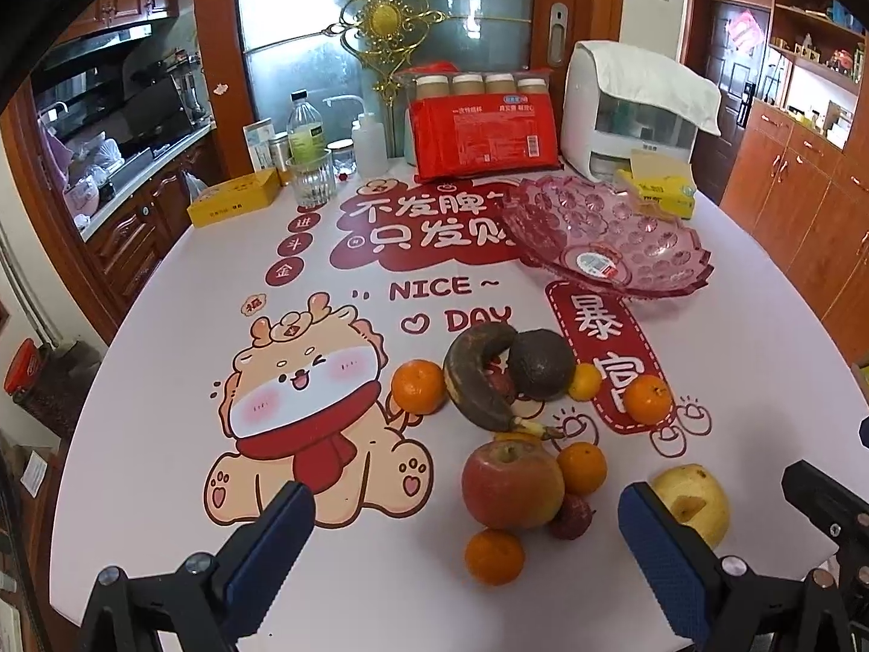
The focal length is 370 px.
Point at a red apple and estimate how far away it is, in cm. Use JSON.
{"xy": [511, 485], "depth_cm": 21.3}
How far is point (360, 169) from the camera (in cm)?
61.2
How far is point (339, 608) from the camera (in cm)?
21.8
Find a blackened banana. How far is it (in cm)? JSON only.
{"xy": [474, 377], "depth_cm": 28.1}
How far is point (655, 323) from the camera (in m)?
0.387
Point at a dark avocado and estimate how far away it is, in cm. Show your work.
Pixel: (541, 363)
Edges: (541, 329), (541, 400)
Size in pixels = 400 - 329 = 71 px
Actual size ≈ 5.9 cm
Distance from the camera = focal length · actual size / size in pixels = 370 · 5.9 / 71 = 30.7 cm
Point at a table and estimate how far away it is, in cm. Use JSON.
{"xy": [162, 359], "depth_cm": 35.4}
